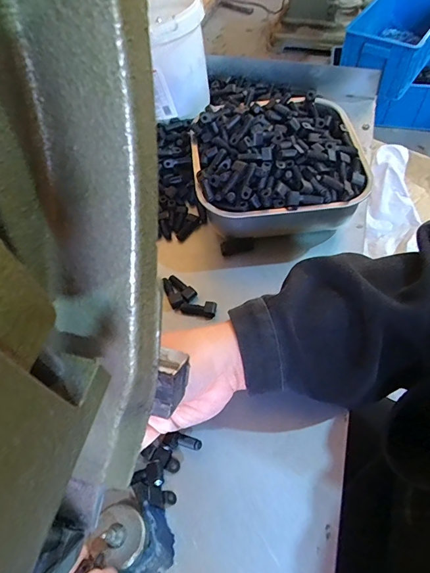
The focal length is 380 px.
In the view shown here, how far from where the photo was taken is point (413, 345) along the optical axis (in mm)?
299

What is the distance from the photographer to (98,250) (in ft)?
0.379

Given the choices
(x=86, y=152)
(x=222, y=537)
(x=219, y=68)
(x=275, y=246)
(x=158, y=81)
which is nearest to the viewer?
(x=86, y=152)

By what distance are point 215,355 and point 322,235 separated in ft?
0.739

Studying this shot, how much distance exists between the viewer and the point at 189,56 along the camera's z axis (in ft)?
1.524

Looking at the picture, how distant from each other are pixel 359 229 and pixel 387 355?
17.4 cm

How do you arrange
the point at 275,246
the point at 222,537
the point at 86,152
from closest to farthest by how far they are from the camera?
1. the point at 86,152
2. the point at 222,537
3. the point at 275,246

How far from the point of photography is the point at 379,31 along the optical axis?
1.855m

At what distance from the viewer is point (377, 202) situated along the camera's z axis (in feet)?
4.569

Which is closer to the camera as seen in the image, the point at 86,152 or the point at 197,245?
the point at 86,152

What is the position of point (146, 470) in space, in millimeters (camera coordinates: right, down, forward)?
(-54, 145, 301)

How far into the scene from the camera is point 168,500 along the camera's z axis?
29.3 centimetres

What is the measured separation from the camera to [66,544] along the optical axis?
17.8 cm

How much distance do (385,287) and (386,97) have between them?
168.1 centimetres

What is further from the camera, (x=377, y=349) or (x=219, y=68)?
(x=219, y=68)

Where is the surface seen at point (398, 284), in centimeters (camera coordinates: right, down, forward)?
(14.4, -0.2, 30.1)

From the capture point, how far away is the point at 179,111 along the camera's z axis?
1.658 ft

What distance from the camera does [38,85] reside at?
0.311 ft

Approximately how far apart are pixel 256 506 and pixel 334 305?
16.6 centimetres

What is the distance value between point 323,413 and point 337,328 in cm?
8.9

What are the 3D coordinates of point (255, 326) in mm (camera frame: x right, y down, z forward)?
(29, 29, 278)

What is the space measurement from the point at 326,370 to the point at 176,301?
6.39 inches
